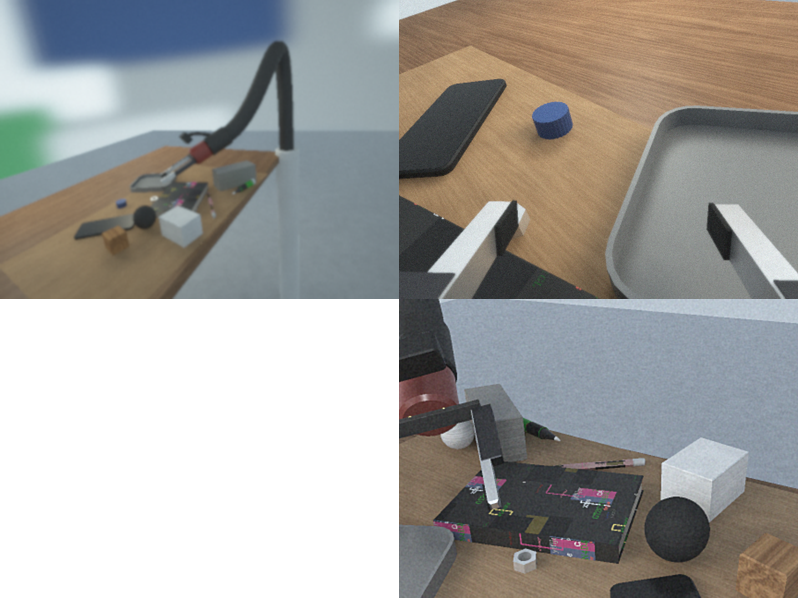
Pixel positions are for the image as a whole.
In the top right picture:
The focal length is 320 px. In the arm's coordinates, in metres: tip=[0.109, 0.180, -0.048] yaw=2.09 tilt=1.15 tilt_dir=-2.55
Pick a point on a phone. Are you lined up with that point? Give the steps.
Phone: at (441, 132)
Spot straight below the gripper: (622, 262)
Gap right in the image ≈ -0.154 m
Gap up in the image ≈ 0.130 m
Image right, in the arm's axes = (cos(yaw), sin(yaw)) = (cos(2.09), sin(2.09)) = (-0.496, 0.868)
Image up, in the arm's axes = (-sin(yaw), cos(yaw)) = (-0.868, -0.496)
Move = gap right × image right + gap up × image up = -0.154 × (-0.496, 0.868) + 0.130 × (-0.868, -0.496) = (-0.036, -0.198) m
Target = tip + move = (0.109, 0.180) + (-0.036, -0.198) = (0.073, -0.018) m
Distance to move = √((-0.036)² + (-0.198)²) = 0.201 m
Lined up (within 0.02 m)? 0.201 ≥ 0.02, so no
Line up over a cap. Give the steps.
Cap: at (552, 120)
Spot straight below the gripper: (622, 262)
Gap right in the image ≈ -0.050 m
Gap up in the image ≈ 0.113 m
Image right, in the arm's axes = (cos(yaw), sin(yaw)) = (cos(2.09), sin(2.09)) = (-0.496, 0.868)
Image up, in the arm's axes = (-sin(yaw), cos(yaw)) = (-0.868, -0.496)
Move = gap right × image right + gap up × image up = -0.050 × (-0.496, 0.868) + 0.113 × (-0.868, -0.496) = (-0.073, -0.099) m
Target = tip + move = (0.109, 0.180) + (-0.073, -0.099) = (0.036, 0.081) m
Distance to move = √((-0.073)² + (-0.099)²) = 0.123 m
Already lined up (within 0.02 m)? 0.123 ≥ 0.02, so no
